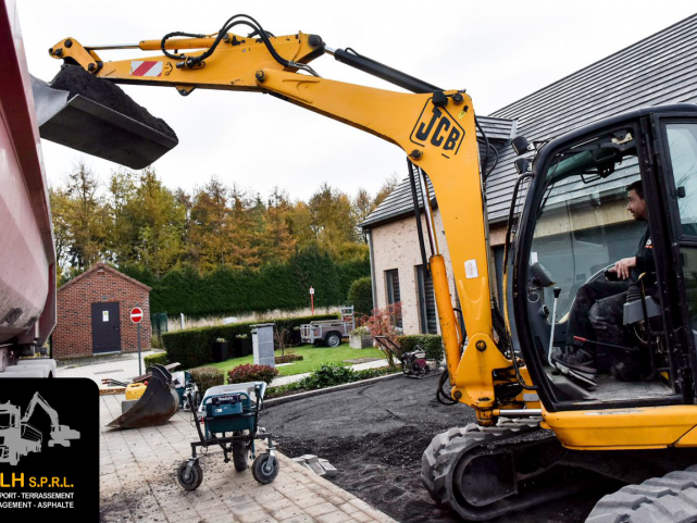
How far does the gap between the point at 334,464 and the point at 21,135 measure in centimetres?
476

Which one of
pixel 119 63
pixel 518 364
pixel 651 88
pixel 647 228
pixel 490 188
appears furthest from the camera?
pixel 490 188

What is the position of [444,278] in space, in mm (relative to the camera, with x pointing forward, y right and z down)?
(4340, 784, 142)

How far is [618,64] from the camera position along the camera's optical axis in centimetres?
1167

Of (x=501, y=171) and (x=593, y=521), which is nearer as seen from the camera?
(x=593, y=521)

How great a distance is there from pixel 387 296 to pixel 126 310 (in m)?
15.0

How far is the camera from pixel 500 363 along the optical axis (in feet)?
13.0

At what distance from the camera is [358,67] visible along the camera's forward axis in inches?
182

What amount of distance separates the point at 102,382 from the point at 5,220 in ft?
41.5

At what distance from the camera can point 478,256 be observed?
13.3 ft

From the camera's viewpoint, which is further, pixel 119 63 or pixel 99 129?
pixel 119 63

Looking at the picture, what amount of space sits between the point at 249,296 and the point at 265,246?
10.8 meters

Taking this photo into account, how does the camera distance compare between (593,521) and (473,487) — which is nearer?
(593,521)

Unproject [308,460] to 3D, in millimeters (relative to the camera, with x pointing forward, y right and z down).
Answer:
(5846, -442, 2192)

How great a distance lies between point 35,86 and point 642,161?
354cm

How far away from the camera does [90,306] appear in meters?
24.5

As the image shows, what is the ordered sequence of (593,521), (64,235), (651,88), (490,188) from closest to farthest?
(593,521)
(651,88)
(490,188)
(64,235)

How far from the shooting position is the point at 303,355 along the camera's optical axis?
1801 cm

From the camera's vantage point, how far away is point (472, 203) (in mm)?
4124

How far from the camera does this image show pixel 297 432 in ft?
23.9

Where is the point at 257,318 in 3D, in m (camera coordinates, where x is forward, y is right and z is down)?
(28.23, -4.85, 3.01)

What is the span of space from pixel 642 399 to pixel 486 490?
1450 mm

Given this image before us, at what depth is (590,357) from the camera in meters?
3.59
